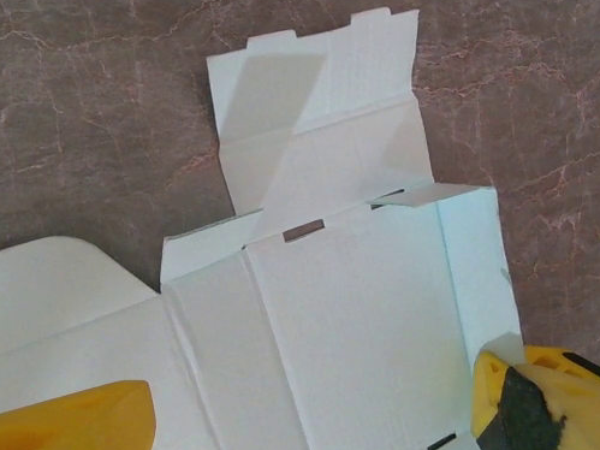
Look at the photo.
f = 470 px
Input: Camera-to-point at (548, 71) range?
[A] 255 mm
[B] 671 mm
[C] 414 mm
Output: [A] 255 mm
Input: Using depth, how far is the point at (548, 71) from the point at (570, 301)?
[A] 142 mm
[B] 76 mm
[C] 265 mm
[D] 40 mm
Output: [A] 142 mm
Input: Compute the depth of the point at (79, 294) in camera coordinates.
[A] 185 mm
[B] 454 mm
[C] 118 mm
[D] 290 mm
Output: [A] 185 mm
Input: Kindly provide the distance between the point at (128, 61) and the point at (79, 294).
[A] 12 mm
[B] 23 mm
[C] 46 mm
[D] 90 mm
Output: [D] 90 mm
Input: how far away is the point at (570, 301) from the camera in this shot
[A] 138 mm
[B] 608 mm
[C] 290 mm
Output: [C] 290 mm
Input: Not the pixel distance, the real one: how far is the point at (465, 55) from the point at (233, 111)?
[A] 124 mm
[B] 271 mm
[C] 402 mm
[D] 183 mm
Output: [A] 124 mm
